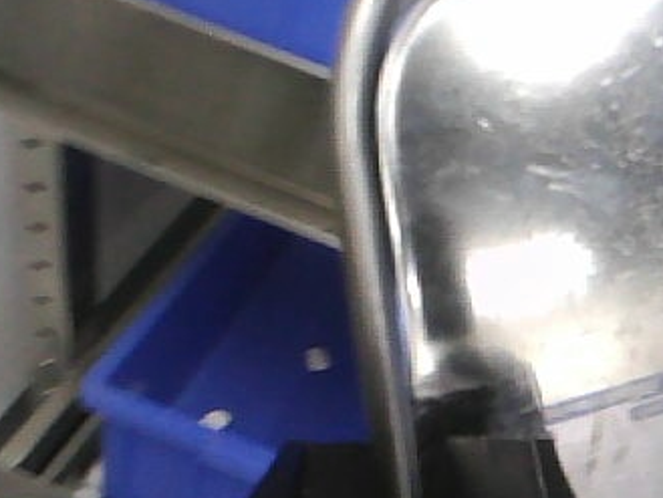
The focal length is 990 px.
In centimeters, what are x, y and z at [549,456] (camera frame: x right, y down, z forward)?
(2.3, 2.2, 10.5)

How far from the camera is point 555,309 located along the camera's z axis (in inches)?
5.71

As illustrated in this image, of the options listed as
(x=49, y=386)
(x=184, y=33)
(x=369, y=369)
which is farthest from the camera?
(x=49, y=386)

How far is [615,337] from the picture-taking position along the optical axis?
0.481 feet

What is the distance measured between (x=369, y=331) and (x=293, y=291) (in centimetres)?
111.6

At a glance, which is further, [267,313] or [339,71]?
[267,313]

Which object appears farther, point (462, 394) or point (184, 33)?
point (184, 33)

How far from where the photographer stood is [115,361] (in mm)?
905

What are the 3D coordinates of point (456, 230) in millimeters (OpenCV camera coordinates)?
(18, -3, 141)

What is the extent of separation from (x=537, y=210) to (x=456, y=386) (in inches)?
1.09

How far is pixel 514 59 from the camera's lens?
14.0cm

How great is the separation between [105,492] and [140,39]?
58.3 centimetres

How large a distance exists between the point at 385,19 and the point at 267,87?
418 mm

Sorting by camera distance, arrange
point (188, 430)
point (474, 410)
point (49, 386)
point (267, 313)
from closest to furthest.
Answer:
point (474, 410) < point (188, 430) < point (49, 386) < point (267, 313)

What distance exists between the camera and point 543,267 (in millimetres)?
144

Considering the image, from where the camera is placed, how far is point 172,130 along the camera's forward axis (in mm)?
619

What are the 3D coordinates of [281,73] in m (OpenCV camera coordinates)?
(-0.026, -0.090, 0.513)

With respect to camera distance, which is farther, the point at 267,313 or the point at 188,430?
the point at 267,313

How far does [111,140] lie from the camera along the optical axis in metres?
0.642

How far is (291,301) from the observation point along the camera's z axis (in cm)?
121.8

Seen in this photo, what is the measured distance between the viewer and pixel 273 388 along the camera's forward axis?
1.131 m

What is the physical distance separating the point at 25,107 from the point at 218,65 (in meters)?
0.177
